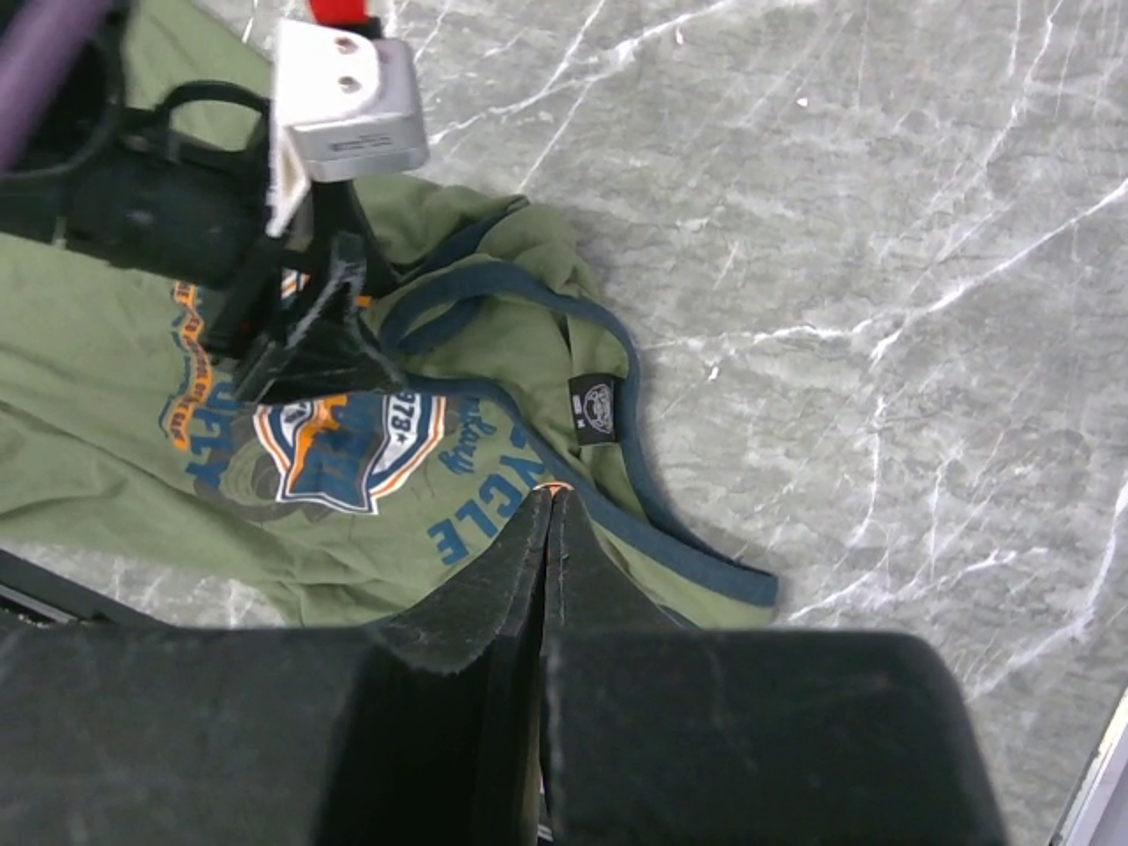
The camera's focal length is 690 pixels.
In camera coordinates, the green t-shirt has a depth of 43.6 cm.
